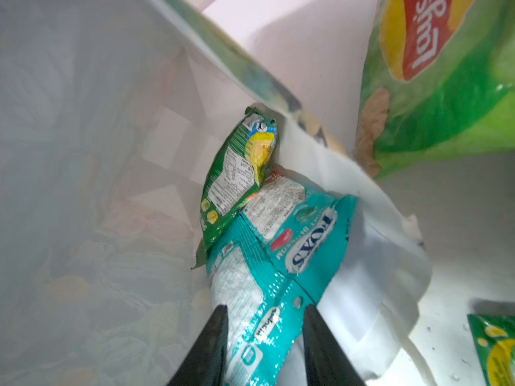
jaw tips to the teal packet at <275, 259> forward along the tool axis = 4.3 cm
TCP advance needed to reach the green packet at <238, 171> = 11.5 cm
wrist cam up-down from the tool axis to the green packet at <238, 171> = up 1.6 cm
